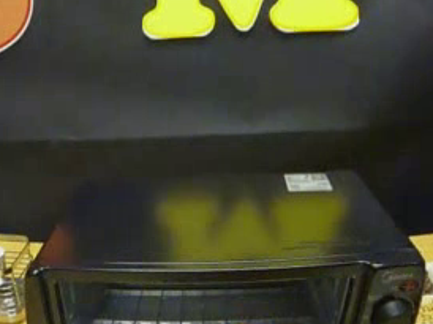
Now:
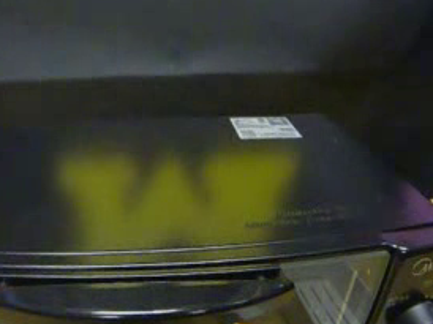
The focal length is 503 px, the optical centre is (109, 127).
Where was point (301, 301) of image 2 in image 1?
[311, 294]
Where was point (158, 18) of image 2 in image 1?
[235, 86]
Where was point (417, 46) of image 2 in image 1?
out of view
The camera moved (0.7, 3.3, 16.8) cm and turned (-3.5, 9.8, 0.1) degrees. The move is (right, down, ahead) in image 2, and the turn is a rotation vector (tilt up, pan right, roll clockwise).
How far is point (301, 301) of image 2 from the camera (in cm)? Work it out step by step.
Same point in image 1: (311, 294)
Lens distortion: too large to triangulate
Depth ≈ 20.3 cm
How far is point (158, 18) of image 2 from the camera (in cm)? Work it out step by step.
Same point in image 1: (235, 86)
Lens distortion: too large to triangulate
Depth ≈ 57.6 cm
